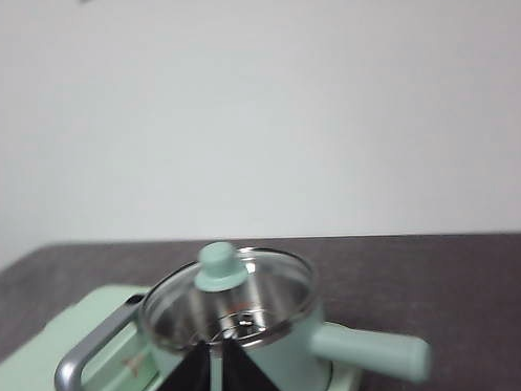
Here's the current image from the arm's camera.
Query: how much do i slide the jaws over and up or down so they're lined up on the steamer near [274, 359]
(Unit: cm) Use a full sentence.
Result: The sideways and vertical offset from the gripper's axis to the steamer near [274, 359] is 4.5 centimeters to the right and 13.8 centimeters down.
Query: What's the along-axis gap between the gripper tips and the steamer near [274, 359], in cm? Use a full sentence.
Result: The axial distance from the jaws to the steamer near [274, 359] is 19.3 centimeters.
